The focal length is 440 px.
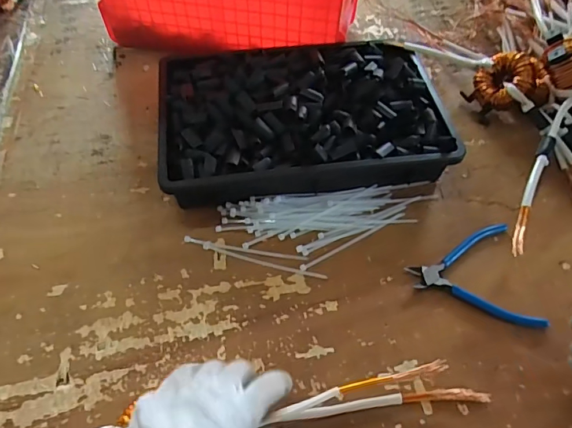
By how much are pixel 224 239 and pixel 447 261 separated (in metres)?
0.262

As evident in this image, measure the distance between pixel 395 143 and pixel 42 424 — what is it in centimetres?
48.1

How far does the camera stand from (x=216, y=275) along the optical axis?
19.66 inches

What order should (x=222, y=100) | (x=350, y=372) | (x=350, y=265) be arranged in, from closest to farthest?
1. (x=350, y=372)
2. (x=350, y=265)
3. (x=222, y=100)

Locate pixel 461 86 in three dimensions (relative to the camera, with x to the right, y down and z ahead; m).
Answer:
(0.274, -0.199, 0.684)

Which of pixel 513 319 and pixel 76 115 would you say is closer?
pixel 513 319

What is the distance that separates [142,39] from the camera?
72.1 cm

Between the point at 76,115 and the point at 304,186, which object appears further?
the point at 76,115

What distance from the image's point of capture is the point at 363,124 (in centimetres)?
55.7

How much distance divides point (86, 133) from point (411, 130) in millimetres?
448

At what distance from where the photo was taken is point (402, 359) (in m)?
0.452

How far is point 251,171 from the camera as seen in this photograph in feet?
1.701

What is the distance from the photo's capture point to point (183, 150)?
52.2 cm

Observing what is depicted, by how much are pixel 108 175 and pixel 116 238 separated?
0.340 feet

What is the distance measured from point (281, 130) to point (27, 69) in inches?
17.61

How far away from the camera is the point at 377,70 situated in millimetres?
606

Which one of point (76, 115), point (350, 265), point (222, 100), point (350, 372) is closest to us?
point (350, 372)

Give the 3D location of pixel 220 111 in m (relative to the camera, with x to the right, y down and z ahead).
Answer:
(-0.083, -0.130, 0.559)

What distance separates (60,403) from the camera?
416 millimetres

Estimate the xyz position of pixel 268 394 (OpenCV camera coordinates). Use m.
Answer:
(-0.014, 0.148, 0.359)

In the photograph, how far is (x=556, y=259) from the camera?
0.519 metres

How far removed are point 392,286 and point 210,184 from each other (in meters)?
0.240

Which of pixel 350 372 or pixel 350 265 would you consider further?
pixel 350 265
